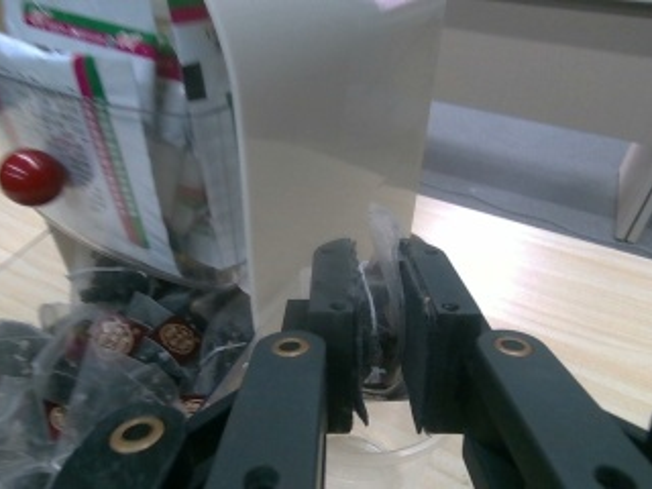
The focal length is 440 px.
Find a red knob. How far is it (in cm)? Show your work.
Location: (31, 176)
Edge pixels: (14, 202), (44, 153)
Span in the image = sqrt((44 - 14)**2 + (202 - 153)**2) = 57 px
Actual span ~ 1.7 cm
Depth = focal length * actual span / span in the image = 440 * 1.7 / 57 = 13.1 cm
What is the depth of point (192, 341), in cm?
19.1
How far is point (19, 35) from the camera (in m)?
0.150
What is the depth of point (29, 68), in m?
0.118
